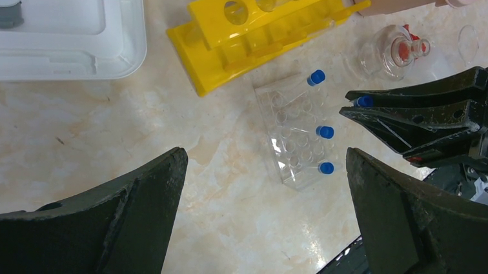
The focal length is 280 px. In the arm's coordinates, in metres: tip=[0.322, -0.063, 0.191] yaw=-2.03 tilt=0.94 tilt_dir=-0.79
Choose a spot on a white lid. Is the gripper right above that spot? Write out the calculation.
White lid: at (79, 39)
Spot straight below the gripper: (200, 135)
Gap right in the picture ≈ -0.115 m
Gap up in the picture ≈ 0.092 m
Picture right, in the arm's axes = (cos(yaw), sin(yaw)) = (cos(-2.03), sin(-2.03)) = (-0.443, -0.896)
Picture up, in the arm's axes = (-sin(yaw), cos(yaw)) = (0.896, -0.443)
Move = gap right × picture right + gap up × picture up = -0.115 × (-0.443, -0.896) + 0.092 × (0.896, -0.443) = (0.133, 0.062) m
Goal = tip + move = (0.322, -0.063) + (0.133, 0.062) = (0.455, -0.001) m
Length of the move = √(0.133² + 0.062²) = 0.147 m
Lined up (within 0.02 m)? 0.147 ≥ 0.02, so no
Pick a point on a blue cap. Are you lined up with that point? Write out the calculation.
Blue cap: at (326, 167)
Spot straight below the gripper: (200, 135)
Gap right in the picture ≈ 0.121 m
Gap up in the picture ≈ -0.032 m
Picture right, in the arm's axes = (cos(yaw), sin(yaw)) = (cos(-2.03), sin(-2.03)) = (-0.443, -0.896)
Picture up, in the arm's axes = (-sin(yaw), cos(yaw)) = (0.896, -0.443)
Move = gap right × picture right + gap up × picture up = 0.121 × (-0.443, -0.896) + (-0.032) × (0.896, -0.443) = (-0.082, -0.094) m
Goal = tip + move = (0.322, -0.063) + (-0.082, -0.094) = (0.240, -0.157) m
Length of the move = √((-0.082)² + (-0.094)²) = 0.125 m
Lined up (within 0.02 m)? 0.125 ≥ 0.02, so no
